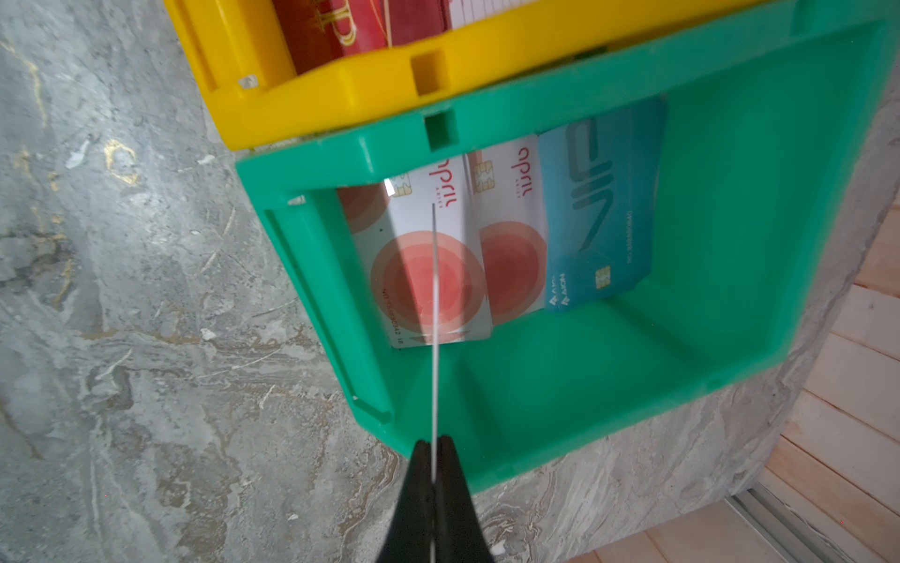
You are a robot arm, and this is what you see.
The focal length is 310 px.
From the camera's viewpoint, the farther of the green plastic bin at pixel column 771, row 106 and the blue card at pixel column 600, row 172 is the blue card.
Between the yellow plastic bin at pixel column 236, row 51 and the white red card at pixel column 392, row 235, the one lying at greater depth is the white red card.
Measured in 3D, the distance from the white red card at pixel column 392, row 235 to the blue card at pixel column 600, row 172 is nine centimetres.
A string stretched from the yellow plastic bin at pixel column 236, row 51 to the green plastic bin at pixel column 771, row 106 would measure sixteen centimetres.
